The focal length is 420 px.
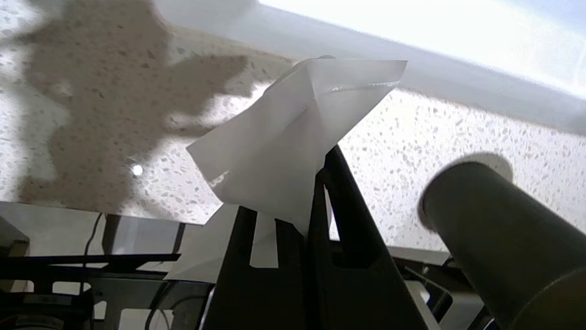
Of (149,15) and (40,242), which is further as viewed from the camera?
(40,242)

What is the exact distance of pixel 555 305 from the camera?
0.818 feet

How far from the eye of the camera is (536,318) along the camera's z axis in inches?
9.89

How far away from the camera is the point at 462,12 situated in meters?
0.418

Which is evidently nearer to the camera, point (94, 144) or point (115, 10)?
point (115, 10)

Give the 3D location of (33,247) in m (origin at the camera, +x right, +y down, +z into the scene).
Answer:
(-0.874, 0.279, 1.345)

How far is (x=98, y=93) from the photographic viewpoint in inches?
9.02

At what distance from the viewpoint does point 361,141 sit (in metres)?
0.296

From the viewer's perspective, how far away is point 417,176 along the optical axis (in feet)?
1.075

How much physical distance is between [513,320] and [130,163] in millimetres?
244

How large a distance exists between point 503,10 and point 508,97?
0.343 ft

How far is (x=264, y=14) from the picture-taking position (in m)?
0.315

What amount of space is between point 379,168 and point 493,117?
0.295 feet

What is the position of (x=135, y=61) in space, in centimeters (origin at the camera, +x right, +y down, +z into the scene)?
(-8.8, -5.7, 22.6)

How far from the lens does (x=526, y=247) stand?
0.253 metres

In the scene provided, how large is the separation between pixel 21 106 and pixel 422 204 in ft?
0.946

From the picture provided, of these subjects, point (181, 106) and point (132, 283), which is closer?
point (181, 106)
